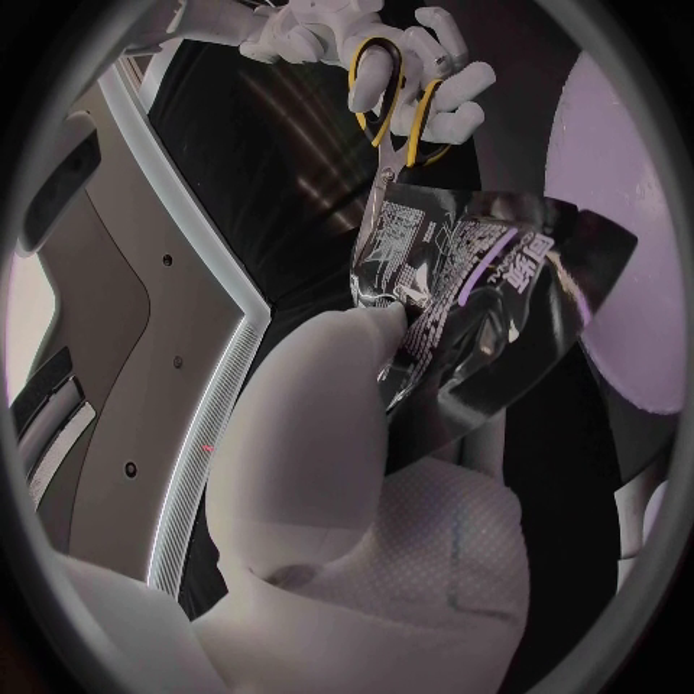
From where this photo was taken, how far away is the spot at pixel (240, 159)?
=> 36.1 inches
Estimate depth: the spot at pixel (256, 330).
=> 61.7 inches
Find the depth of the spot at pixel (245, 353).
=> 57.0 inches
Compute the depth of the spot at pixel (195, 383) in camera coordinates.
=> 42.5 inches
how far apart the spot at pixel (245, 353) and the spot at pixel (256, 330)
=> 7.9 inches
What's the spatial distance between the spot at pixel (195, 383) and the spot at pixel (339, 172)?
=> 56.1 inches
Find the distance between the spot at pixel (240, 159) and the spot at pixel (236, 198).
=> 9.0 inches
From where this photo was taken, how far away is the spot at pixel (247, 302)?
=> 58.7 inches
